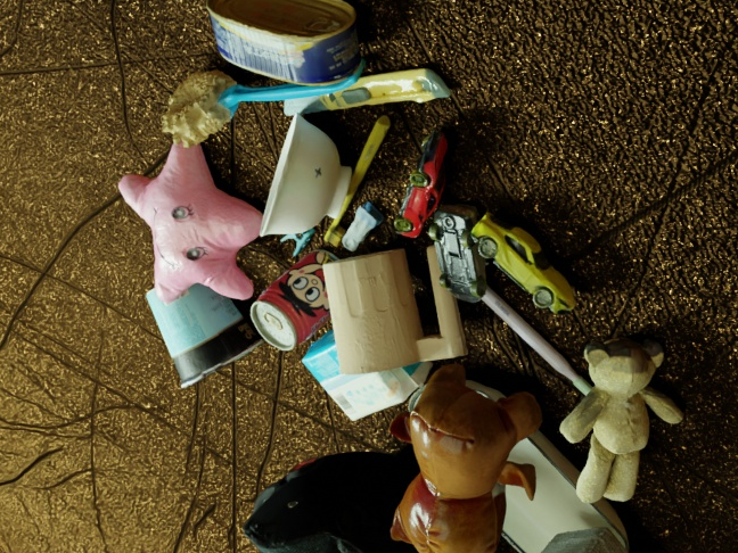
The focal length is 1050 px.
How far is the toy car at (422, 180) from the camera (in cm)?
88.3
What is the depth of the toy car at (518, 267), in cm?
85.8
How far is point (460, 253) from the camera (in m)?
0.890
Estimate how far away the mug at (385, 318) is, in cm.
96.4
